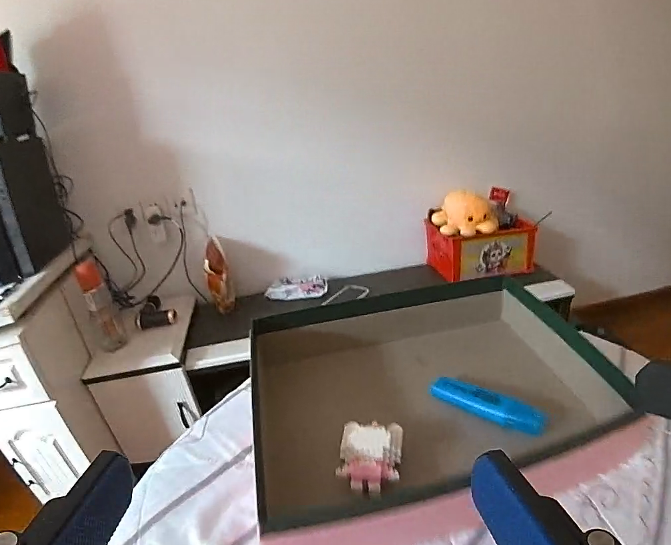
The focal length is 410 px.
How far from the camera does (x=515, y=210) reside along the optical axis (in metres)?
1.428

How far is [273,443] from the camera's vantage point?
11.61 inches

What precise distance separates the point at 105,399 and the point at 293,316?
0.865 meters

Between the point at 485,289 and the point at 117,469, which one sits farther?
the point at 485,289

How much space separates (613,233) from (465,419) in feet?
5.719

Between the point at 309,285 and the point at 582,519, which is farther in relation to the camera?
the point at 309,285

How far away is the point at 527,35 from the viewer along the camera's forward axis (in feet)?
3.979

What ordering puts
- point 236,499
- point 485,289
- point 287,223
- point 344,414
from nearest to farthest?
point 236,499, point 344,414, point 485,289, point 287,223

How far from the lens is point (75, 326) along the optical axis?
95.4 cm

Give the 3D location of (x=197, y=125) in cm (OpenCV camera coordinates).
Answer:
(-40.0, -45.3, 113.3)

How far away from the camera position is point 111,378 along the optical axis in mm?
938

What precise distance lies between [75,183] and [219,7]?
70.5 centimetres

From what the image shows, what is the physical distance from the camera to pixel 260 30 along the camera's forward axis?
107.5 cm

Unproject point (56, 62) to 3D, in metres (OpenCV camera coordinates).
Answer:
(-0.840, -0.711, 0.953)

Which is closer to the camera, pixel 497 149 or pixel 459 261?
pixel 459 261

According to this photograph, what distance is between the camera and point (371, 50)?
3.799 ft

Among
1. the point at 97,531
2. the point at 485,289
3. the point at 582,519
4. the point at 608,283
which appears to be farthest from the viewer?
the point at 608,283

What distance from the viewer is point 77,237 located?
3.725 feet

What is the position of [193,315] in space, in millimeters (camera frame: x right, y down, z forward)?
(-439, 127, 1212)

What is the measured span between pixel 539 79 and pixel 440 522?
1551 millimetres

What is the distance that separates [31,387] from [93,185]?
0.666 m

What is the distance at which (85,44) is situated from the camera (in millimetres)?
960

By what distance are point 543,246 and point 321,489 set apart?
5.039 ft
